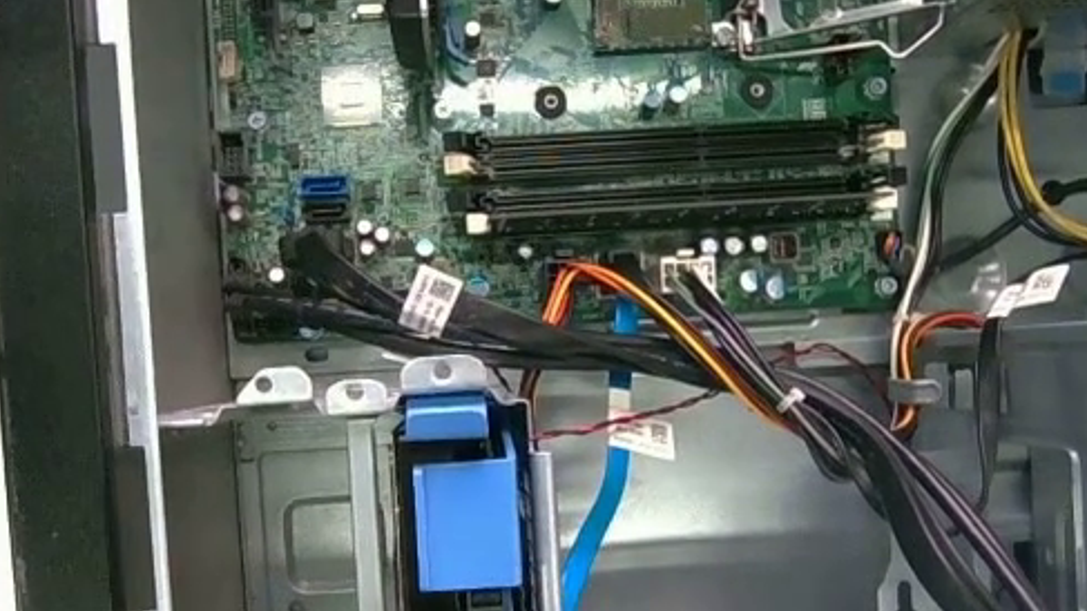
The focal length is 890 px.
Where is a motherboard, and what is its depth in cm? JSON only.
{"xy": [483, 76], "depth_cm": 31.8}
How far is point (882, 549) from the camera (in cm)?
34.2
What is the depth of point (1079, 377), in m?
0.23
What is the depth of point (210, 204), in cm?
30.0
